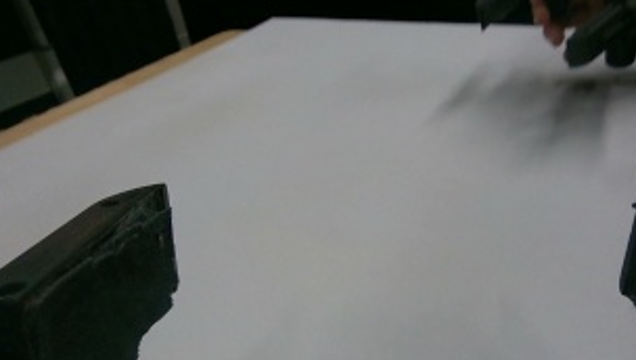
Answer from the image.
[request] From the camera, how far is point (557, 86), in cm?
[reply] 40.0 cm
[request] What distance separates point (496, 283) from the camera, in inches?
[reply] 8.7 in
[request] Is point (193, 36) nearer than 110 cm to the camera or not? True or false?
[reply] false
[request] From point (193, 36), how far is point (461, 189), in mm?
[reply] 1513 mm
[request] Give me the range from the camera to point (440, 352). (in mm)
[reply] 194 mm
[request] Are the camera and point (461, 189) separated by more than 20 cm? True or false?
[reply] true
